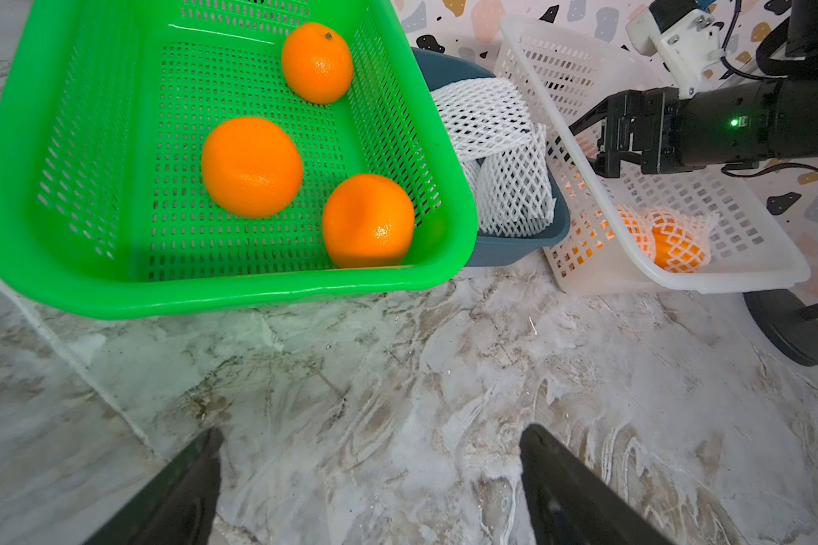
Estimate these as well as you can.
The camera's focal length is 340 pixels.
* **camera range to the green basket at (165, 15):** 343mm
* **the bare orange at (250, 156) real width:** 71mm
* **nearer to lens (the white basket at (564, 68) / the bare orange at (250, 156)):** The bare orange
